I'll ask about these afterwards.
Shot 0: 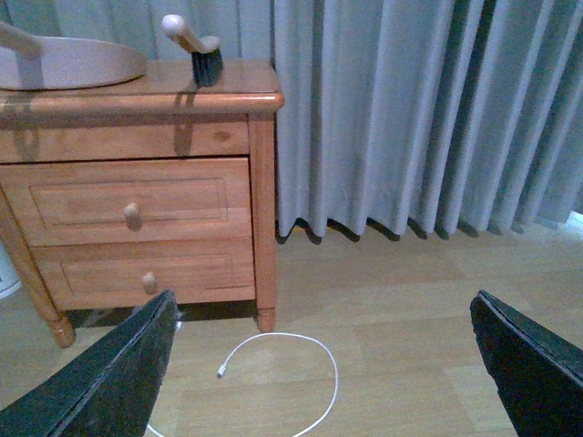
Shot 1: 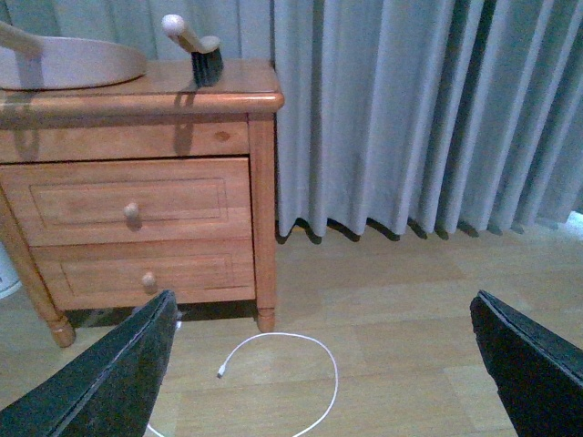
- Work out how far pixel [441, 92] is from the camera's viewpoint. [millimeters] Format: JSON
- {"estimate_mm": 845}
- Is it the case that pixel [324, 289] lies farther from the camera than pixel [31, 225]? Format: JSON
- {"estimate": true}
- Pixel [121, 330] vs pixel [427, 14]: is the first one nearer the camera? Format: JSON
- {"estimate": true}
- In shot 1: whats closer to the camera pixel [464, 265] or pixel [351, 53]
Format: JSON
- {"estimate": "pixel [351, 53]"}
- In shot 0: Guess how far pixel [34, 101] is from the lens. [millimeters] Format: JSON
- {"estimate_mm": 474}
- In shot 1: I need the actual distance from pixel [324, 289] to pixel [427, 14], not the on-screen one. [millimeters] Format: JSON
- {"estimate_mm": 671}
